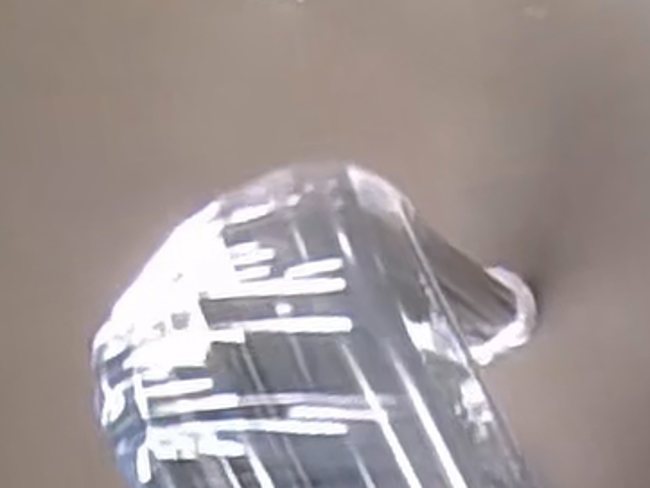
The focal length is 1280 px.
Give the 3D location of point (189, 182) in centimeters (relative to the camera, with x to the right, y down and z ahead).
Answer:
(-12.3, -5.6, 117.2)

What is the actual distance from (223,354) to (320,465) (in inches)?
1.35

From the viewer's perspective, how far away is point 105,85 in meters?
1.198

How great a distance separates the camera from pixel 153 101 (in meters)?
1.190

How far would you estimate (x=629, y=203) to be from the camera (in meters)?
1.096

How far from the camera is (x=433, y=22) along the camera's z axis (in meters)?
1.139

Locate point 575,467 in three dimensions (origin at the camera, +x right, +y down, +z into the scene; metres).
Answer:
(0.210, 0.187, 1.067)

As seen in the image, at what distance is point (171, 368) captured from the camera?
1.006 ft

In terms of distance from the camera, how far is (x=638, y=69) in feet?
3.608

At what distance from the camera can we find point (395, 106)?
1.135 meters

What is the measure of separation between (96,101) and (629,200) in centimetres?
49.4

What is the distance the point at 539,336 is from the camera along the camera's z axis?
1.091 meters

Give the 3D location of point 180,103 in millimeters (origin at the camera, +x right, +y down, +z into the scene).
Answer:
(-132, -130, 1183)

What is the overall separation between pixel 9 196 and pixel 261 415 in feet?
3.129

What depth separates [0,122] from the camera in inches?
47.64

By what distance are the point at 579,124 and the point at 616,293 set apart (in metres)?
0.151
